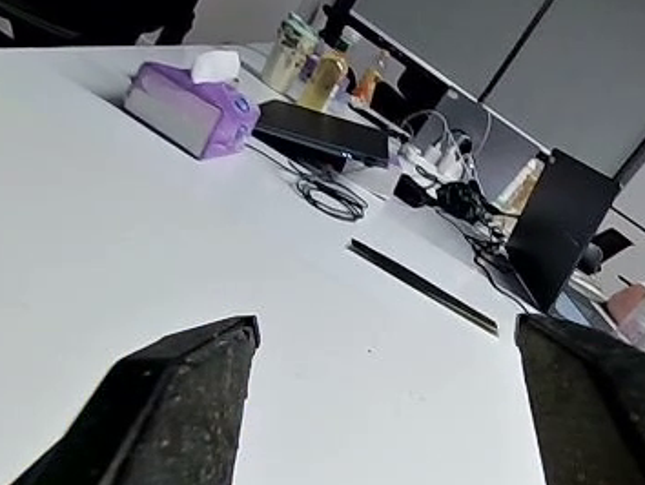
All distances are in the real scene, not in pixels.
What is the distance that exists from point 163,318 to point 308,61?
0.907 meters

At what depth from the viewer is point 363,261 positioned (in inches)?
23.73

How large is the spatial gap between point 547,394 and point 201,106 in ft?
1.739

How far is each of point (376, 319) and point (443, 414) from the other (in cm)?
11.4

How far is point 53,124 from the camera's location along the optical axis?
1.541 feet

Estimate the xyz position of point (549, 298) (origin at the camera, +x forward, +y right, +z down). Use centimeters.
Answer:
(87.0, 37.1, 9.1)

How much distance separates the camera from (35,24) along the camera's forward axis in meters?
1.056

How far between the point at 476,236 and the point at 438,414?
741 mm

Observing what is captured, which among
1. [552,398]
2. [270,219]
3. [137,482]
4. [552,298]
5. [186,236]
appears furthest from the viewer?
[552,298]

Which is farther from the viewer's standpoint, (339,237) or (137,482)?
(339,237)

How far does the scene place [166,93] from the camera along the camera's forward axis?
22.37 inches

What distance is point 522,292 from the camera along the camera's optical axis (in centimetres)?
90.7

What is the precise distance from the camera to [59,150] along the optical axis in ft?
1.429

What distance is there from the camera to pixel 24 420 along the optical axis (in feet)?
0.724

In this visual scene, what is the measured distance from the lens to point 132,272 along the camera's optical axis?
1.144 ft

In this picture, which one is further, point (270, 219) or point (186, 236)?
point (270, 219)

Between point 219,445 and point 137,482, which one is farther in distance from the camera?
point 219,445

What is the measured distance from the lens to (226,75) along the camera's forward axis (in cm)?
62.5

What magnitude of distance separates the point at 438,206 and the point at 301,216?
0.582 m

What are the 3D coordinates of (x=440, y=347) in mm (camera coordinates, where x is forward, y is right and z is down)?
(514, 113, 101)

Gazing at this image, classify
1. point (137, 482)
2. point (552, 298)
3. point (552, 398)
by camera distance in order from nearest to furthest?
point (137, 482) < point (552, 398) < point (552, 298)

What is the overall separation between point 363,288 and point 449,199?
65.5 cm

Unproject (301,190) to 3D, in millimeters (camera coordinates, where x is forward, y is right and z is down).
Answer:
(689, -24, -62)
